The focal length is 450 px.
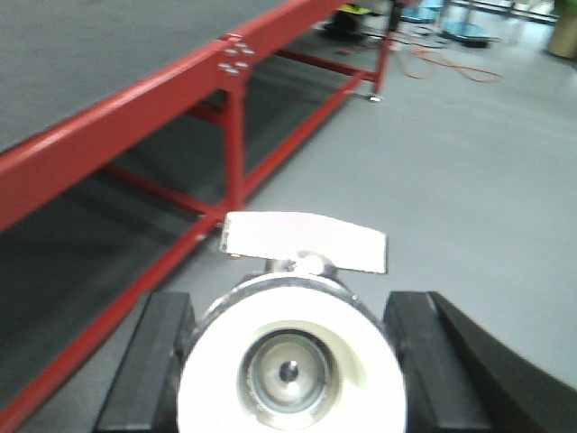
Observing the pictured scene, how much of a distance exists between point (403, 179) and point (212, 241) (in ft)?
2.990

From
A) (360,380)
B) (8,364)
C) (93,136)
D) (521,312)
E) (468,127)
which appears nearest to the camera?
(360,380)

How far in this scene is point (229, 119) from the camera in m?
1.229

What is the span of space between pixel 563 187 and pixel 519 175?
7.48 inches

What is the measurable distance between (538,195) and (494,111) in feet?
2.414

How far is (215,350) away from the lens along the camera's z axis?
0.111 meters

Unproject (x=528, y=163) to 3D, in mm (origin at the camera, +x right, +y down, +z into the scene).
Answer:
(1155, -178, 2148)

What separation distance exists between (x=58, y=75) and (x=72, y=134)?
143mm

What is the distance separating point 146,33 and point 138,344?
0.992m

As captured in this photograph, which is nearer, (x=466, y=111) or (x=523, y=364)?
(x=523, y=364)

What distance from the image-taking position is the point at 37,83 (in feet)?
2.527

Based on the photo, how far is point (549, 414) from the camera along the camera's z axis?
2.87 inches

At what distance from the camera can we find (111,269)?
1486mm

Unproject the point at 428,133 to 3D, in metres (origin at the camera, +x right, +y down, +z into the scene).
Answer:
(0.728, -0.352, 2.308)

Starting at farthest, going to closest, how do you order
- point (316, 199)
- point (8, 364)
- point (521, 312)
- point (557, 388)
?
point (316, 199) → point (521, 312) → point (8, 364) → point (557, 388)

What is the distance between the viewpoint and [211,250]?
5.186 ft

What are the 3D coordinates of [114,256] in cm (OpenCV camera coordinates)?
(-59.6, 19.2, 153.1)

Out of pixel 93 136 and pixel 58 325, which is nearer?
pixel 93 136

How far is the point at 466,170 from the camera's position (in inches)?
81.68

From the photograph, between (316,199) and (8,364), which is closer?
(8,364)

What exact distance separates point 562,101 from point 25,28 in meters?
2.839

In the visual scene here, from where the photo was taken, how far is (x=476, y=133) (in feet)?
7.634

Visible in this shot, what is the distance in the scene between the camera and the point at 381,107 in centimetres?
248.4
